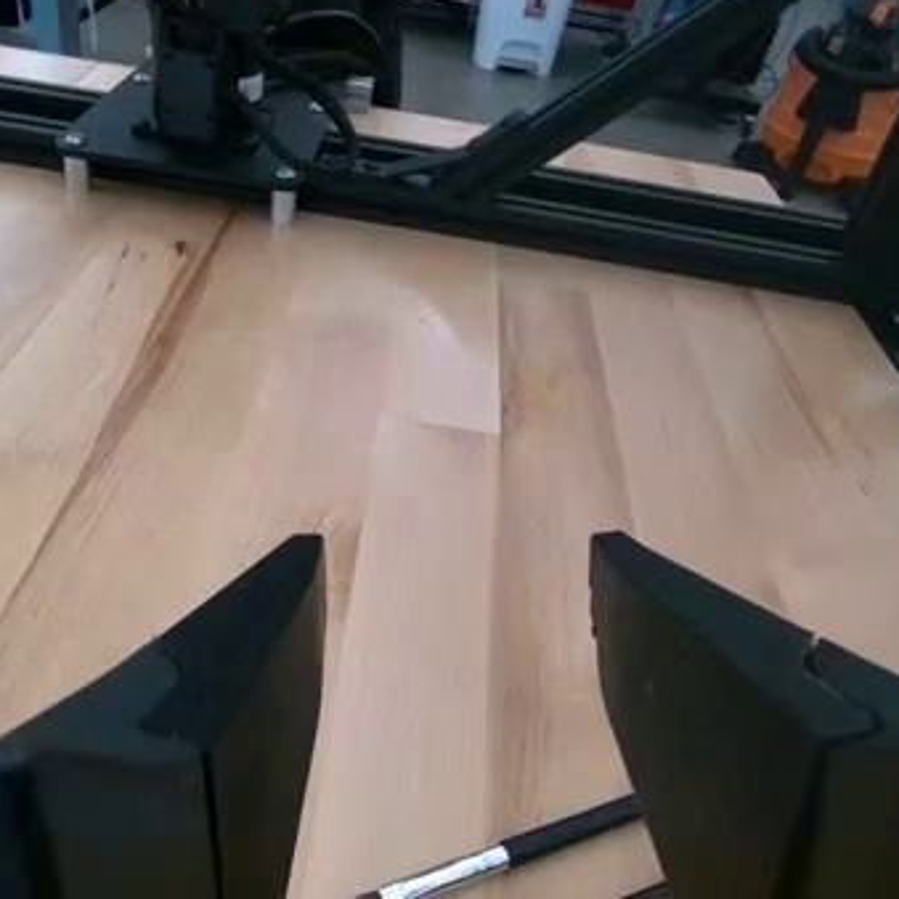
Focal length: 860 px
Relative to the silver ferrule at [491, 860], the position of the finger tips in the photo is higher.
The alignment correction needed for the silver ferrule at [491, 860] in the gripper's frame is 1.4 centimeters right and 10.4 centimeters down.
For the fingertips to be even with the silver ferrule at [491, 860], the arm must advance 5.4 centimeters.
